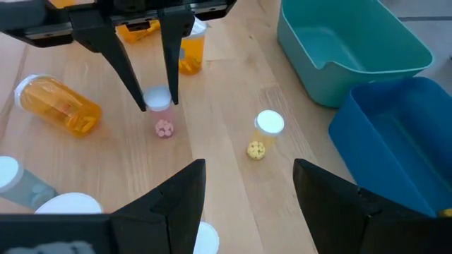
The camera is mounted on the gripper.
If this image were rotated 180 degrees, on which side of the pinkish bottle near 157,95 would the medicine bottle near 24,189 be, left or right? -> right
If a laser pointer held at the medicine bottle near 24,189 put its dot on the pinkish bottle near 157,95, in which direction across the image was it shining, left or right? -> right
Of two statements, 'the white cap near 73,203 is left of the centre' and 'the white cap near 73,203 is right of the centre', which is false, the second or the first? -> the second
Would you be wrong to say the white cap near 73,203 is in neither the centre nor the right of the picture? -> no
